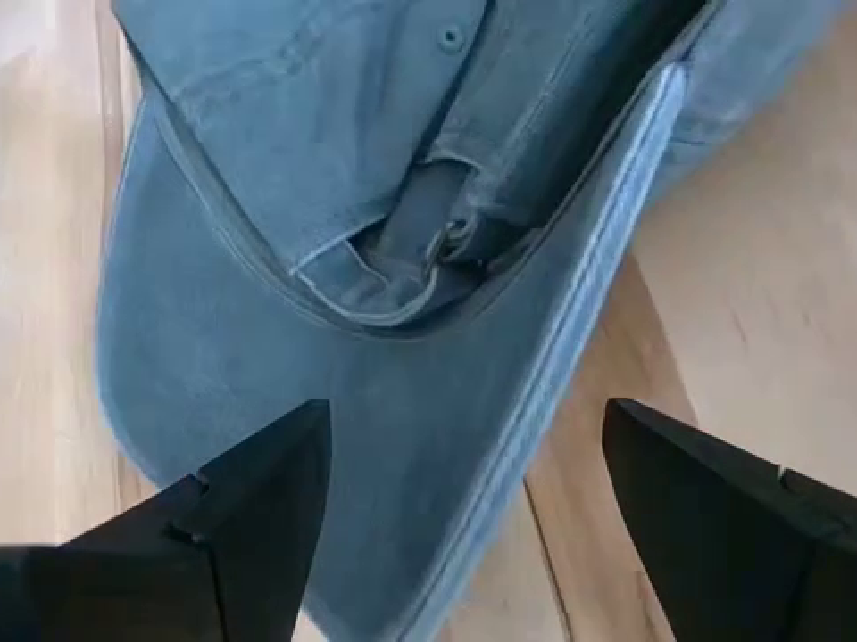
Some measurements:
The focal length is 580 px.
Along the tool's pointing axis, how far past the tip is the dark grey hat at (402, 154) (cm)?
Estimated 8.6 centimeters.
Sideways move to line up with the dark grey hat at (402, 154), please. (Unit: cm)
1.6 centimeters left, roughly.
